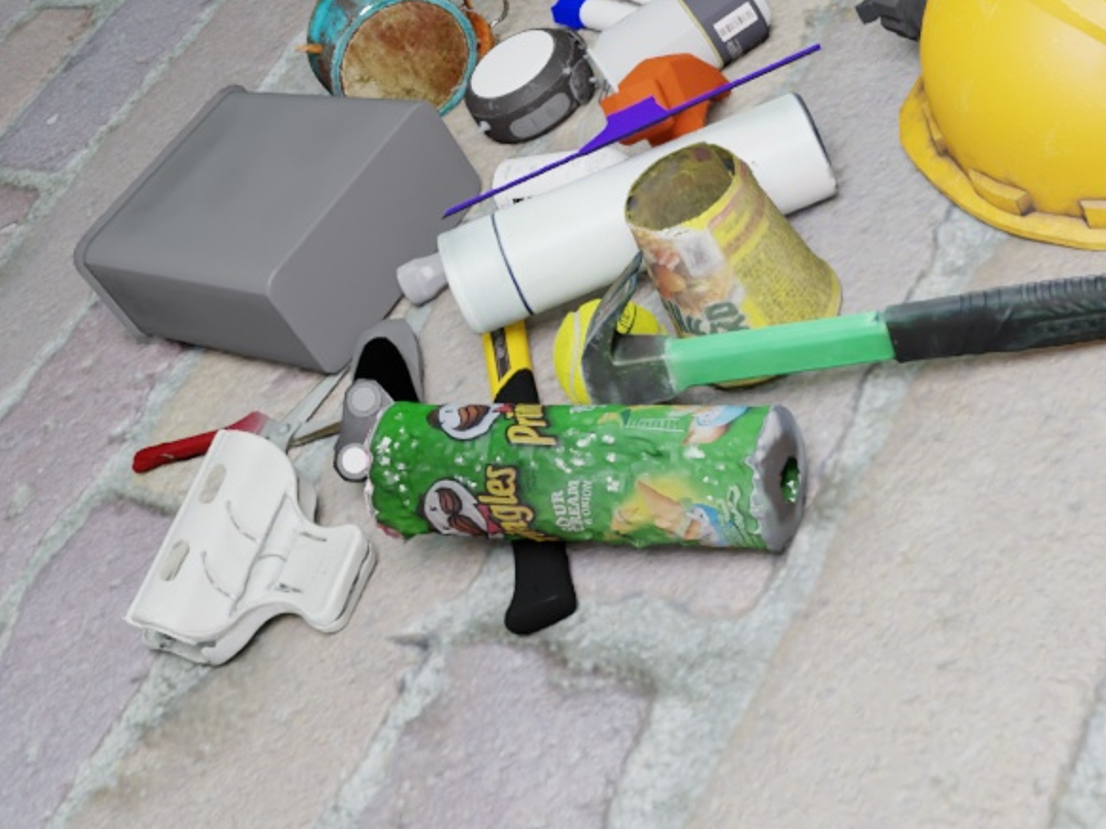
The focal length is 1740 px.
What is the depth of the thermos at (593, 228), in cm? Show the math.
Opposite edges: (447, 289), (824, 141)
Real span across the line of sight ≈ 23.7 cm
Span in the image = √((824 - 447)² + (289 - 141)²) = 405 px
Depth = focal length · real span / span in the image = 1740 · 23.7 / 405 = 101.8 cm
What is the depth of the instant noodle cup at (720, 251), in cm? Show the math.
Opposite edges: (678, 149), (768, 327)
Real span across the line of sight ≈ 10.8 cm
Span in the image = √((768 - 678)² + (327 - 149)²) = 199 px
Depth = focal length · real span / span in the image = 1740 · 10.8 / 199 = 94.4 cm
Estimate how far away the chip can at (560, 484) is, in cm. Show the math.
Opposite edges: (368, 470), (804, 479)
Real span across the line of sight ≈ 22.1 cm
Span in the image = √((804 - 368)² + (479 - 470)²) = 436 px
Depth = focal length · real span / span in the image = 1740 · 22.1 / 436 = 88.2 cm
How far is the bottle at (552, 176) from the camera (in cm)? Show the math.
Opposite edges: (492, 199), (627, 153)
Real span across the line of sight ≈ 9.2 cm
Span in the image = √((627 - 492)² + (199 - 153)²) = 143 px
Depth = focal length · real span / span in the image = 1740 · 9.2 / 143 = 111.9 cm
